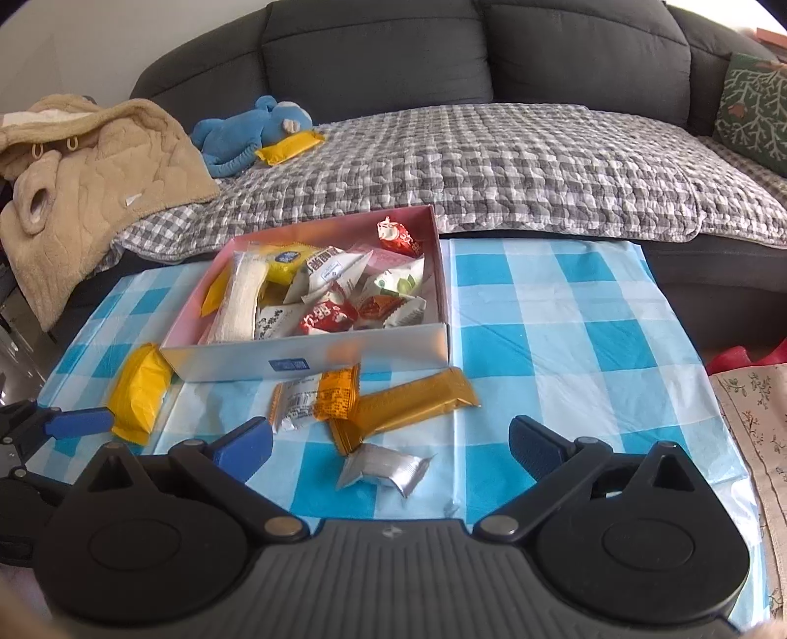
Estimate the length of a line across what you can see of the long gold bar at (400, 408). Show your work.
Real span ~ 10.5 cm
Opposite edges: (332, 433), (469, 383)
Span in the image = sqrt((469 - 332)**2 + (433 - 383)**2) = 146 px
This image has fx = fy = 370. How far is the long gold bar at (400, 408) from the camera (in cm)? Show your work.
Depth = focal length * real span / span in the image = 370 * 10.5 / 146 = 26.6 cm
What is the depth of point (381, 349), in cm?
26.7
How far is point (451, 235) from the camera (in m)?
0.422
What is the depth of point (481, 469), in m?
0.214
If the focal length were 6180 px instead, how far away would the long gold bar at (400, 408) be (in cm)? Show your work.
Depth = focal length * real span / span in the image = 6180 * 10.5 / 146 = 444.5 cm
